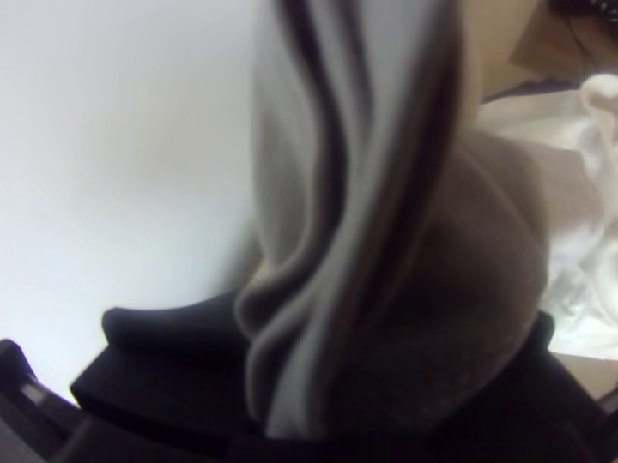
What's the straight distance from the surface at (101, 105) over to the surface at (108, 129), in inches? 1.7
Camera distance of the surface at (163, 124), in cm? 42.1
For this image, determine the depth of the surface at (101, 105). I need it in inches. 13.4
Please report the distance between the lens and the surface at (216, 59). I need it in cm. 39.7
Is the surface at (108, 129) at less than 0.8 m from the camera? yes
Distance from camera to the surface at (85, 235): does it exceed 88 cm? no
